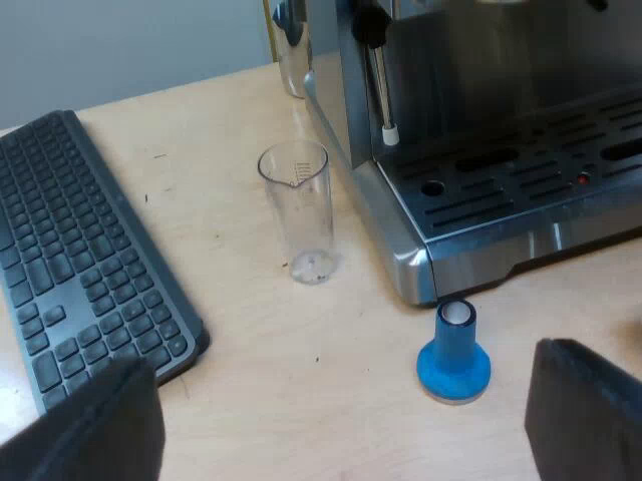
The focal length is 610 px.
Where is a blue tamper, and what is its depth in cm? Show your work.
Pixel: (453, 366)
Edges: (420, 351), (484, 351)
Size in pixels = 484 - 420 = 64 px
Physical size: about 4.3 cm
Distance from the camera = focal length * physical size / size in pixels = 610 * 4.3 / 64 = 41.0 cm
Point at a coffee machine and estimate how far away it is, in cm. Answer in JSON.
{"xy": [477, 122], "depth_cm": 53.1}
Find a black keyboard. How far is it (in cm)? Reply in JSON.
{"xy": [94, 296], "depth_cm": 50.7}
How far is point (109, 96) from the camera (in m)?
1.21
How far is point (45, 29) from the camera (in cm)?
109.7
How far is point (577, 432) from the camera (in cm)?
10.0
